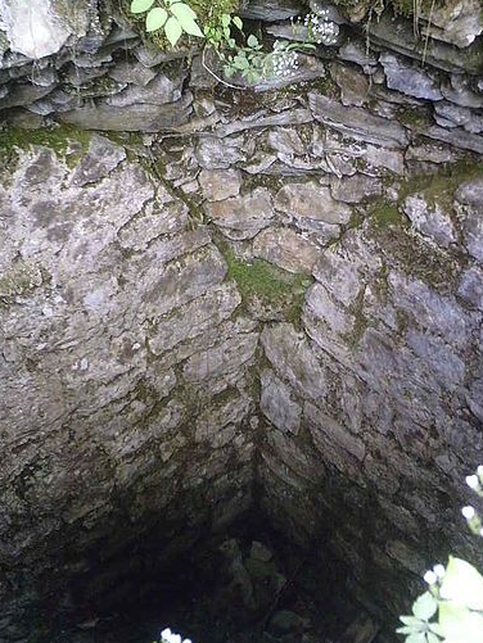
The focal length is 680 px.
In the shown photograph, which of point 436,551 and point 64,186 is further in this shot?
point 436,551

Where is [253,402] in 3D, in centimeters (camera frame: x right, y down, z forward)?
(5, 35, 300)

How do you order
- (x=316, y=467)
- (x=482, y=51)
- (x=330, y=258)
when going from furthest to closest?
(x=316, y=467) → (x=330, y=258) → (x=482, y=51)

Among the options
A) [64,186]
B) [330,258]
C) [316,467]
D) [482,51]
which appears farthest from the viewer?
[316,467]

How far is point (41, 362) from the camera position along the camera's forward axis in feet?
7.39

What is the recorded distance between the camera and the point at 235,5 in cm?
162

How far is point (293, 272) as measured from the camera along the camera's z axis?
2537 millimetres

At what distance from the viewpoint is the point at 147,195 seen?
7.17ft

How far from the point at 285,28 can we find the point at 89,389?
1.37 m

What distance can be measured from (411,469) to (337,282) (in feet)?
2.49

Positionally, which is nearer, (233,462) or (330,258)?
(330,258)

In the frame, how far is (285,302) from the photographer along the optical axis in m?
2.62

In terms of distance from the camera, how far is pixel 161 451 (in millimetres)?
2820

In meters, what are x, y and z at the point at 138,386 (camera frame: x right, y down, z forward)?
(-0.39, 0.25, 2.57)

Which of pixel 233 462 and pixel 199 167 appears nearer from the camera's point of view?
pixel 199 167

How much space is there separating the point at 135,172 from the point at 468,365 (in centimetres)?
120

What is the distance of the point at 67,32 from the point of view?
1557mm

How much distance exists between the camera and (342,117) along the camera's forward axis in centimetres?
198

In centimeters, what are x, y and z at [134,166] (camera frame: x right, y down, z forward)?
(-34, -49, 211)

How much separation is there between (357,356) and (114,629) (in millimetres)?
1740

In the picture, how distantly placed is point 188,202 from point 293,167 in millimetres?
380

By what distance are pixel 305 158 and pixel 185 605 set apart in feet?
7.34

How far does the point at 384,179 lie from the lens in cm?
209
